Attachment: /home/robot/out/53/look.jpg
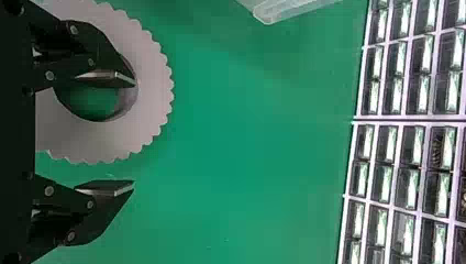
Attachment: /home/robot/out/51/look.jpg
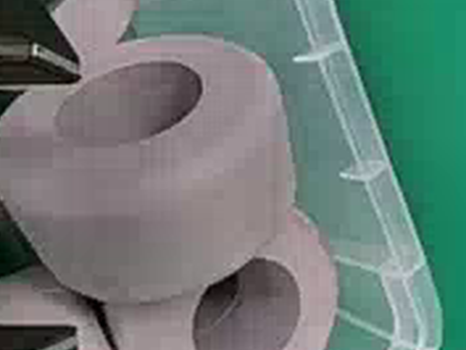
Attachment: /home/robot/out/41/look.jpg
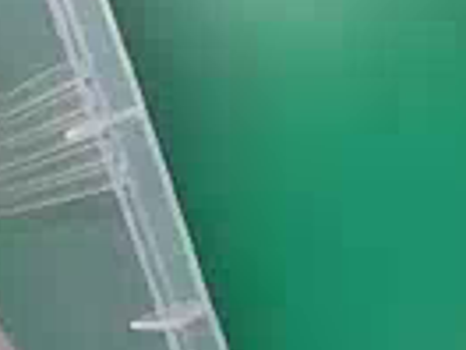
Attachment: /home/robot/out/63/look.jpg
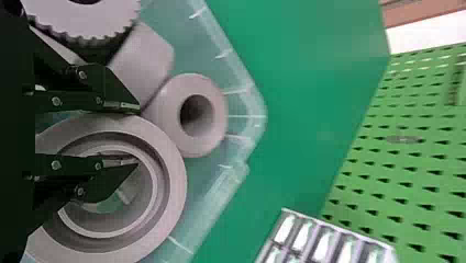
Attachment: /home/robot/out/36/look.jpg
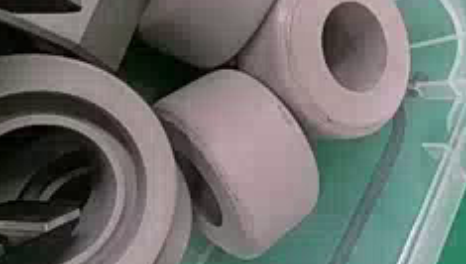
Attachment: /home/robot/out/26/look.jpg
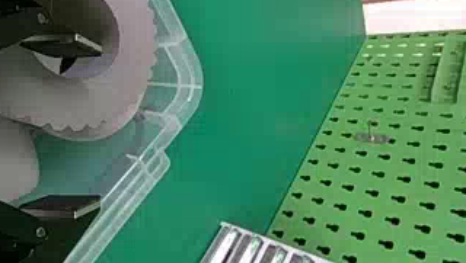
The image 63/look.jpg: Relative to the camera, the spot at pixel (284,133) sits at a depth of 54.6 cm.
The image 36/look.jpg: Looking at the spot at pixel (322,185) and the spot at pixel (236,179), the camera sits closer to the spot at pixel (236,179).
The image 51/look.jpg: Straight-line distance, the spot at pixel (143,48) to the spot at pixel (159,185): 7.0 cm.
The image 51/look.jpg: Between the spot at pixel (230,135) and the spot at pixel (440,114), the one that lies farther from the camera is the spot at pixel (440,114).
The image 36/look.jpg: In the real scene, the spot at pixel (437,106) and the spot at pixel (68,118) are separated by 19.0 cm, point to point.
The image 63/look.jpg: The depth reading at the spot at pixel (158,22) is 26.9 cm.
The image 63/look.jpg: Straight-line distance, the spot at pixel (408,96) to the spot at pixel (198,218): 83.9 cm.
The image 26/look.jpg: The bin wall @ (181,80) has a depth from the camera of 26.1 cm.
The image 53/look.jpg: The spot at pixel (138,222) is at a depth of 22.2 cm.
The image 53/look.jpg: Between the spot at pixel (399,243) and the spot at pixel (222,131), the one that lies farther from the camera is the spot at pixel (399,243).
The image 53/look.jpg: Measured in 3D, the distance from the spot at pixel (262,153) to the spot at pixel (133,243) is 19.2 cm.
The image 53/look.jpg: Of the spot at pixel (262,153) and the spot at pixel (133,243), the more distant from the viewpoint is the spot at pixel (262,153).
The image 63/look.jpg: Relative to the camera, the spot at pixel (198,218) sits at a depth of 24.4 cm.
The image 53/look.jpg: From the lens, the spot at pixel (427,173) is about 40.7 cm away.
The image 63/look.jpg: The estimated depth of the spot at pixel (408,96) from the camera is 77.7 cm.
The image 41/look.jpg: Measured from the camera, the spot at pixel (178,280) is 17.6 cm away.
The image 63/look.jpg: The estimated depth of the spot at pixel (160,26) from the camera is 27.4 cm.
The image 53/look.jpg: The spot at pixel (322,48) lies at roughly 42.6 cm from the camera.
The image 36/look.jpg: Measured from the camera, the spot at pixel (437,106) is 23.3 cm away.
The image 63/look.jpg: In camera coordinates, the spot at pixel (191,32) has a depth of 25.3 cm.
